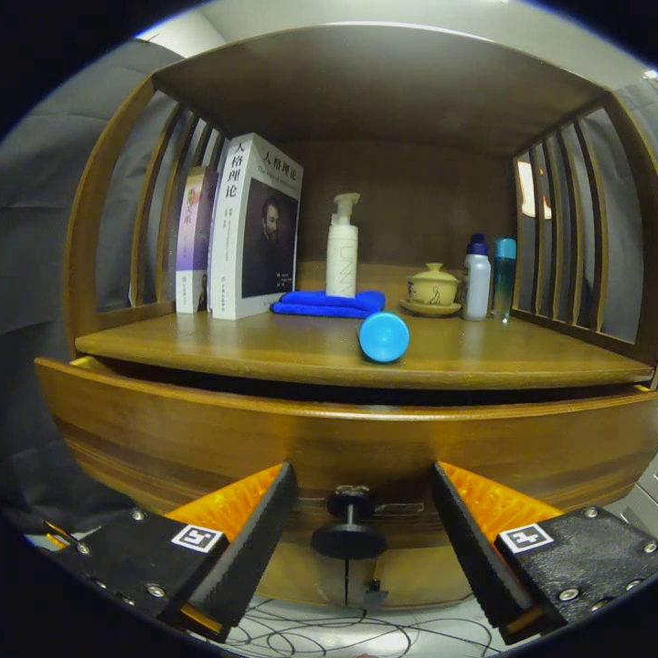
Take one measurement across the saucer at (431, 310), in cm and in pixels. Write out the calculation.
Physical size ~ 8.0 cm
Edge pixels: (403, 307), (459, 310)
Apparent size = sqrt((459 - 403)**2 + (310 - 307)**2) = 56 px
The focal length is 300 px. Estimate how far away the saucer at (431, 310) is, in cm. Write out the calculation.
Distance from the camera = focal length * physical size / apparent size = 300 * 8.0 / 56 = 42.9 cm
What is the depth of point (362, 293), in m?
0.484
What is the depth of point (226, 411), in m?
0.134
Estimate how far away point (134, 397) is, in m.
0.134
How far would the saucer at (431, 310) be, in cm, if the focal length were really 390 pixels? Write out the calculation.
Distance from the camera = focal length * physical size / apparent size = 390 * 8.0 / 56 = 55.7 cm
